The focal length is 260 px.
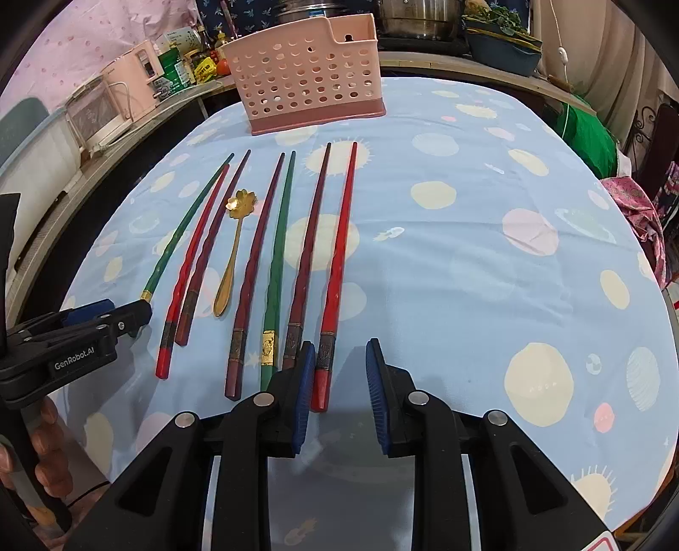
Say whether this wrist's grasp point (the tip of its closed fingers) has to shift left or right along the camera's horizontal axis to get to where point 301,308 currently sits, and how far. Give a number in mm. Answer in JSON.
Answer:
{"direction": "left", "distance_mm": 24}

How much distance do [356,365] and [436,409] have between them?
2.31 inches

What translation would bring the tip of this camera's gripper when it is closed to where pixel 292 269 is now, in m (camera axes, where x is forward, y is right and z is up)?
(0.035, -0.032, 0.046)

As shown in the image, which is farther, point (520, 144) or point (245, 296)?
point (520, 144)

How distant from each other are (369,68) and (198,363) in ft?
1.108

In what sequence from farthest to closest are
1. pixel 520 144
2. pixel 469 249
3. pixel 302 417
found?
pixel 520 144 > pixel 469 249 > pixel 302 417

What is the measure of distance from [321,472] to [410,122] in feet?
1.089

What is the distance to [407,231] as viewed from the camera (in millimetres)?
167

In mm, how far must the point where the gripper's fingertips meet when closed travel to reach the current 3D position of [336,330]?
15

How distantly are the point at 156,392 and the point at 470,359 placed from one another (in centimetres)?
18.7

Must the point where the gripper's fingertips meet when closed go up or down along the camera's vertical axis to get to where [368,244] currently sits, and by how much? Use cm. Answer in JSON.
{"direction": "up", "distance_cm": 6.2}

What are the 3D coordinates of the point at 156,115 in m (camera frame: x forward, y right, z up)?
(0.361, -0.388, 0.355)

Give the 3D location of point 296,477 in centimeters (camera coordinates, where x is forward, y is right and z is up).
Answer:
(9.7, -2.1, -8.9)

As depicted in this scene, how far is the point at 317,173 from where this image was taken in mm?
220

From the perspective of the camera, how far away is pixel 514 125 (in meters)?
0.251

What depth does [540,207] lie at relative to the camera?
6.38 inches

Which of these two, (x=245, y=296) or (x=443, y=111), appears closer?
(x=245, y=296)

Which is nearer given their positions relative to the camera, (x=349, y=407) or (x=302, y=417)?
(x=302, y=417)

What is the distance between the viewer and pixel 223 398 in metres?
0.123

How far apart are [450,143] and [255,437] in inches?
10.99

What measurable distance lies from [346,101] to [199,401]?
33.7 cm

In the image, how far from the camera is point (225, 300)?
0.513ft

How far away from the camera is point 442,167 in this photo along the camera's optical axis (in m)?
0.201

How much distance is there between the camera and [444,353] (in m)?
0.121

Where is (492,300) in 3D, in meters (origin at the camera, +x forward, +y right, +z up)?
(0.131, 0.085, -0.009)

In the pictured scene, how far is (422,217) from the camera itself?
0.563 feet

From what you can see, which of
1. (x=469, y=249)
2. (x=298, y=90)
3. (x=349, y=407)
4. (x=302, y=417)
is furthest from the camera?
(x=298, y=90)
